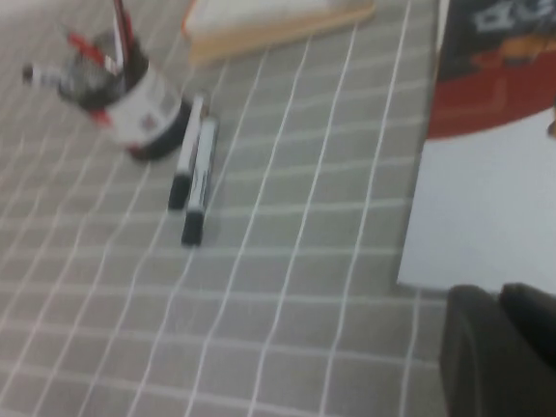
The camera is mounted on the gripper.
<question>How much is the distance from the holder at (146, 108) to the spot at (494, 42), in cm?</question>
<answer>28.1 centimetres.</answer>
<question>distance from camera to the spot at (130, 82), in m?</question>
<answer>0.491 metres.</answer>
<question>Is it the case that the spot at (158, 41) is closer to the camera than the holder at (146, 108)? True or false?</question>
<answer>False.</answer>
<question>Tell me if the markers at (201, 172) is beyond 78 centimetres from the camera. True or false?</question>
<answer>False.</answer>
